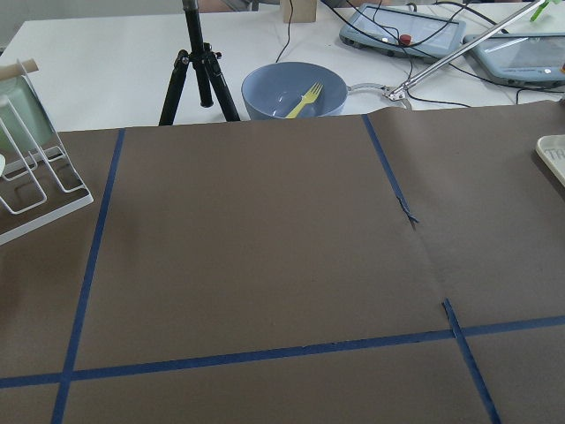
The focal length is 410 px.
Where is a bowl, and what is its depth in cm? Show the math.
Pixel: (274, 88)
Edges: (242, 92), (346, 87)
Span in the image = √((346 - 242)² + (92 - 87)²) = 104 px
Actual span ≈ 19.3 cm
Depth = focal length · actual span / span in the image = 410 · 19.3 / 104 = 76.1 cm
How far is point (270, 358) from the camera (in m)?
0.415
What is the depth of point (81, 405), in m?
0.381
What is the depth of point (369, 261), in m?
0.495
